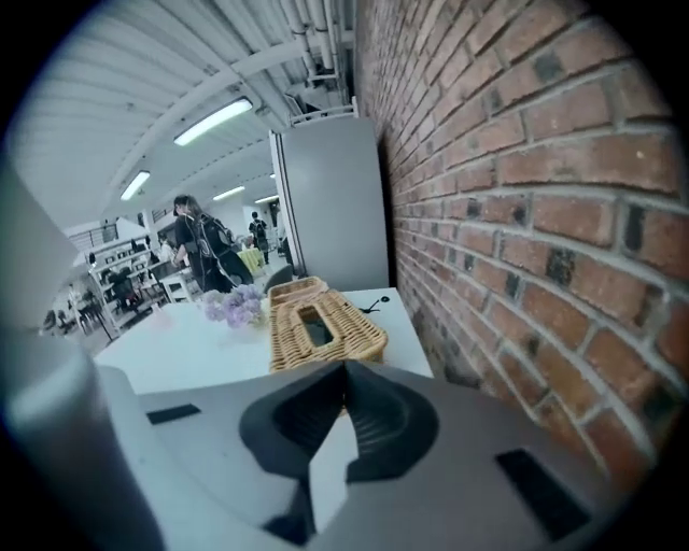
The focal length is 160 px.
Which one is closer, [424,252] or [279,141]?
[424,252]

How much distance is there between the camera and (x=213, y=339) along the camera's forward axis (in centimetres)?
35.2

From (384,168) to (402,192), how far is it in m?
0.345

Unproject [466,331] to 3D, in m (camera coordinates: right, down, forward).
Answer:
(0.288, 0.129, 0.325)

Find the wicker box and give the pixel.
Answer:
(323,328)

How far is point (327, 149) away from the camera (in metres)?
0.702

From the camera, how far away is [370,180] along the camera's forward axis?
29.88 inches

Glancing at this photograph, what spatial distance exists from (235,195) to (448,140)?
18.367 ft

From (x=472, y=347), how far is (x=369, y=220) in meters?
0.727

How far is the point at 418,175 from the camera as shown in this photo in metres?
0.469

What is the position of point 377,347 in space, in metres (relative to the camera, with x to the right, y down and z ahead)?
(0.034, 0.076, 0.169)

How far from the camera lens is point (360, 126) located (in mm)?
653

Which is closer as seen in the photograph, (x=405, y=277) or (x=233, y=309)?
(x=233, y=309)

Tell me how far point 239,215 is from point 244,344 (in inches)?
208.81

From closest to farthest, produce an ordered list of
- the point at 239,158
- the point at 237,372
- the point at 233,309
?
the point at 237,372 < the point at 233,309 < the point at 239,158

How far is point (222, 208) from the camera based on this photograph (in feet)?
13.514

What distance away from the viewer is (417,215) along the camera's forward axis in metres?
0.553

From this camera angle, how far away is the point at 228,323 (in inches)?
14.92
